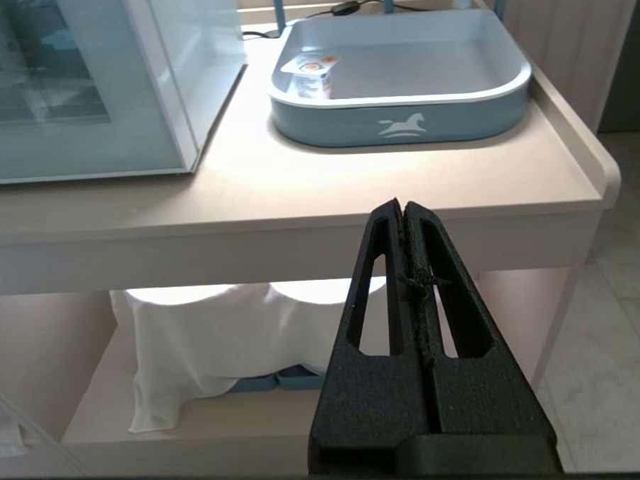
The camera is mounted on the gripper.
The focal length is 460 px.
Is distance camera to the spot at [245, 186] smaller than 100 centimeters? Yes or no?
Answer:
Yes
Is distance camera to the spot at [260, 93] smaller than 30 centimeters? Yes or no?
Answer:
No
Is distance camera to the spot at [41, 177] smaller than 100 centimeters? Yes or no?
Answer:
Yes
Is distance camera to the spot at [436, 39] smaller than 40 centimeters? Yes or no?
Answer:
No
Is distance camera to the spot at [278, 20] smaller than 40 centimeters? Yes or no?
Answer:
No
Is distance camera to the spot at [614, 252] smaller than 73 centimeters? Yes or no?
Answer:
No
